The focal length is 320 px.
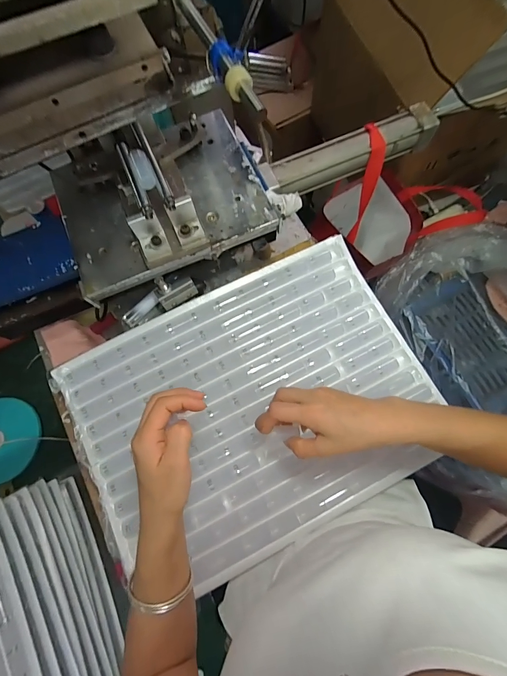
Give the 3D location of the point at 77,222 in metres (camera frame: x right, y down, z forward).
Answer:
(-0.226, -0.148, 0.408)

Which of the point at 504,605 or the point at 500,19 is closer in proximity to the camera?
the point at 504,605

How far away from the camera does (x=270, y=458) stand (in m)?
0.42

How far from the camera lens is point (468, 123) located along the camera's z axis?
668mm

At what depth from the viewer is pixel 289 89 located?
1.10 m

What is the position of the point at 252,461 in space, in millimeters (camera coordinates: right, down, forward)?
(-1, 164, 422)

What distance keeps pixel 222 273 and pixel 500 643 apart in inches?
17.92

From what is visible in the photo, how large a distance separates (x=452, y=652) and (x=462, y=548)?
6.8cm

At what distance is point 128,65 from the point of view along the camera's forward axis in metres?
0.24

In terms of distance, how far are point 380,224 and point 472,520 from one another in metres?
0.70

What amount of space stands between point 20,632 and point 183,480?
0.48 meters

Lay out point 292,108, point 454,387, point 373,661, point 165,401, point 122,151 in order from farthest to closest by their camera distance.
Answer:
point 292,108, point 454,387, point 122,151, point 165,401, point 373,661

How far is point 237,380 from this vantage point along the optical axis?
441mm

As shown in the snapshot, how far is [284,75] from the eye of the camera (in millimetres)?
1090

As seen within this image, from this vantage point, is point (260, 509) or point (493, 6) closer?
point (260, 509)

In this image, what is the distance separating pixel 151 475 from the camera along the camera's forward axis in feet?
0.86

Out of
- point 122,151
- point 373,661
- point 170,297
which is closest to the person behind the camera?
point 373,661

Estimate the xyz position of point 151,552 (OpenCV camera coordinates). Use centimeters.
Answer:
(-8.8, 18.5, 27.3)

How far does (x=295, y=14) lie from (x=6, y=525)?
2067 millimetres

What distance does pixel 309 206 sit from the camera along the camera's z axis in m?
0.63

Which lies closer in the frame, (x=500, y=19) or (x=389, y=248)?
(x=500, y=19)

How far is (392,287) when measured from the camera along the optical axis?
70.7cm

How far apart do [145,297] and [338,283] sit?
0.951 ft
